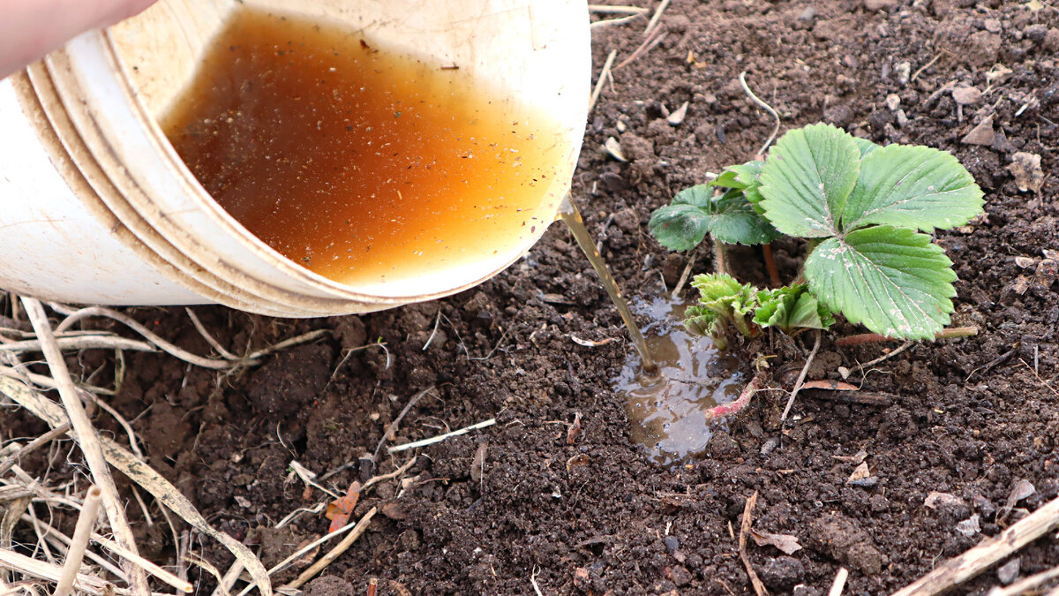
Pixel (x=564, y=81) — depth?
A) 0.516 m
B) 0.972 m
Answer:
A
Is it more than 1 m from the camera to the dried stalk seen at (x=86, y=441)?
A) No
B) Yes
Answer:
A
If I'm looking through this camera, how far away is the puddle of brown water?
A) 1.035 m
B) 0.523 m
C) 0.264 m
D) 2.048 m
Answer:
B
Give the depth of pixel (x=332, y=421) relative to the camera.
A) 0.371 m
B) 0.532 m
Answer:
B
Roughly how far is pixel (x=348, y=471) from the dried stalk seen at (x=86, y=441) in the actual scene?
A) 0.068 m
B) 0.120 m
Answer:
B
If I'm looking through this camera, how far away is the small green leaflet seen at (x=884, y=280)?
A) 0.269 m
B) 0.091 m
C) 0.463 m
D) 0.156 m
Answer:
C
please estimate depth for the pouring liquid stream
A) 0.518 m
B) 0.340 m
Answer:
A
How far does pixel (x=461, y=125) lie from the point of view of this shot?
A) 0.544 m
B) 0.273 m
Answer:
A
